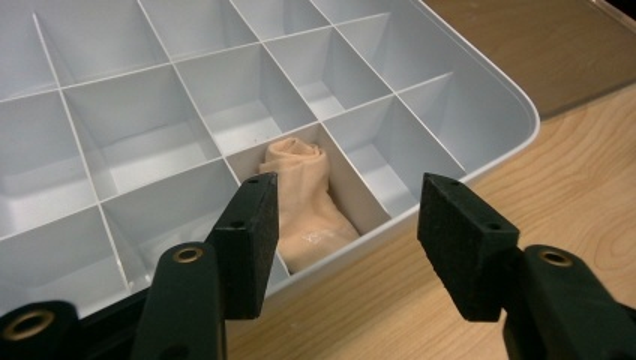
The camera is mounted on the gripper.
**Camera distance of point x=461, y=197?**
About 83mm.

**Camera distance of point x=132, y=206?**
About 164mm.

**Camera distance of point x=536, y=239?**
About 247mm.

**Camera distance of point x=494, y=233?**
About 67mm.

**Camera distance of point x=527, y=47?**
About 382mm.

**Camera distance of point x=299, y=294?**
About 199mm.

